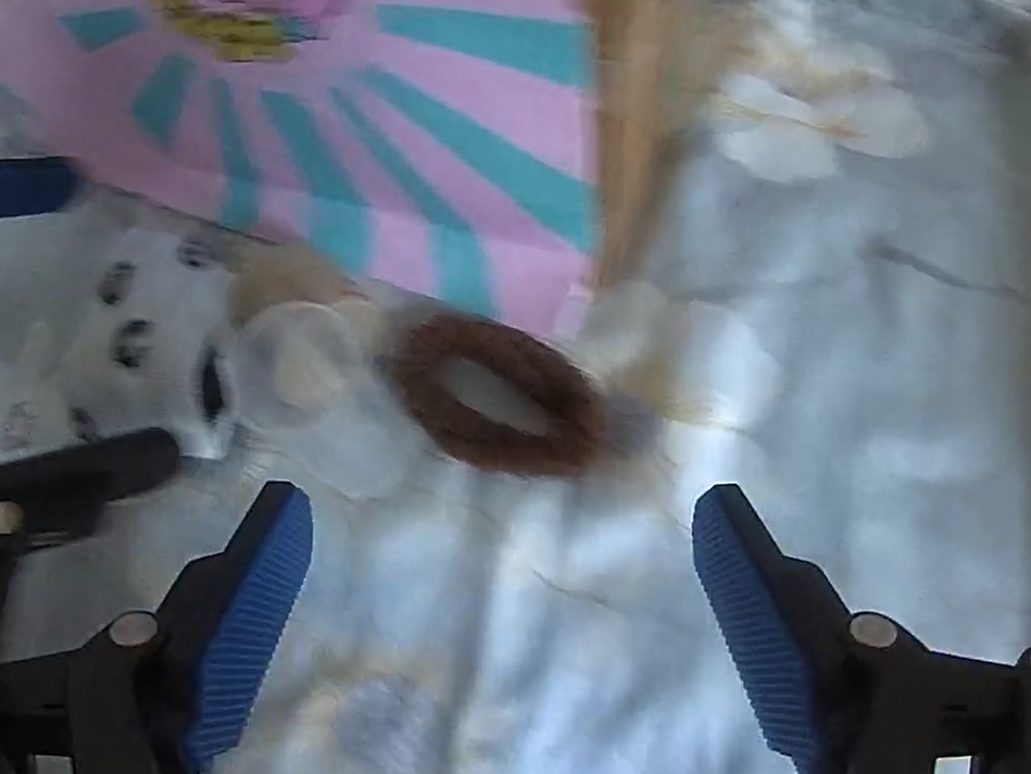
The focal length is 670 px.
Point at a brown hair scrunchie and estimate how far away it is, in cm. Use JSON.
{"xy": [470, 436], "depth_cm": 15.4}
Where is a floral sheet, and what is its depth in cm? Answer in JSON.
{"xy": [934, 299], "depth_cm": 15.9}
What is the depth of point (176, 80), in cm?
14.9
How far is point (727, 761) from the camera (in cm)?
11.2
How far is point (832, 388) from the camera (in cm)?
15.3
